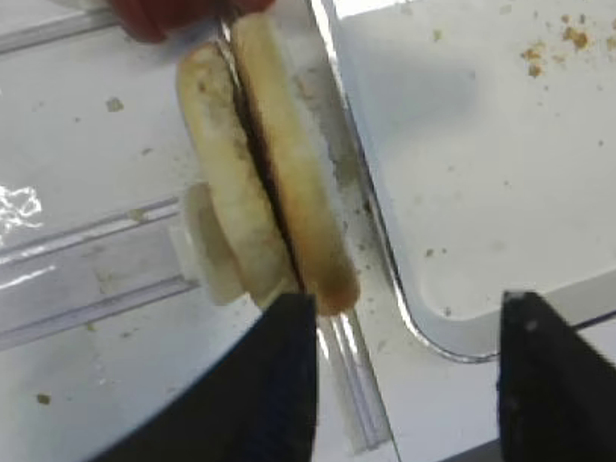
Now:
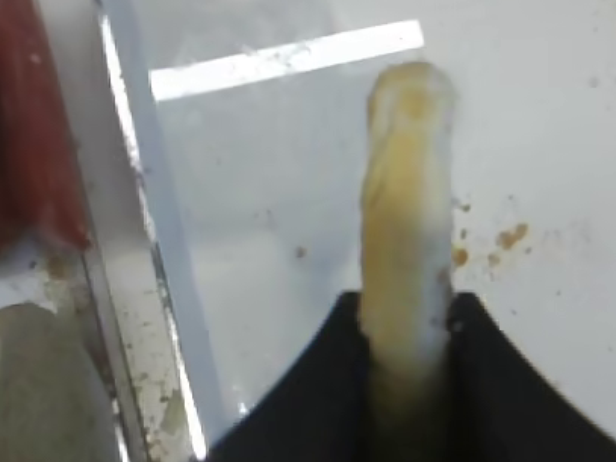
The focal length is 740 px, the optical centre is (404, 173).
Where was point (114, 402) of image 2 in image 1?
hidden
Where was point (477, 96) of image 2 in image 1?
out of view
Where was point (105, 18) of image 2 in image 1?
out of view
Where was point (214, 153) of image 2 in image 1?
out of view
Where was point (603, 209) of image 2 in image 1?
out of view
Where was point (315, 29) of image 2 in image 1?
out of view
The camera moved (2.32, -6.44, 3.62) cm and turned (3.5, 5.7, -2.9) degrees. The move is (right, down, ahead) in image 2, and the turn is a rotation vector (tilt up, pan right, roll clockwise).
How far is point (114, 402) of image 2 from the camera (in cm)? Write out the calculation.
Match in image 1: hidden, so can't triangulate
Depth by eye ≈ 24.4 cm
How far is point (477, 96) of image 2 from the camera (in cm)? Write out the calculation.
Match in image 1: out of view, so can't triangulate
Depth by eye ≈ 28.6 cm
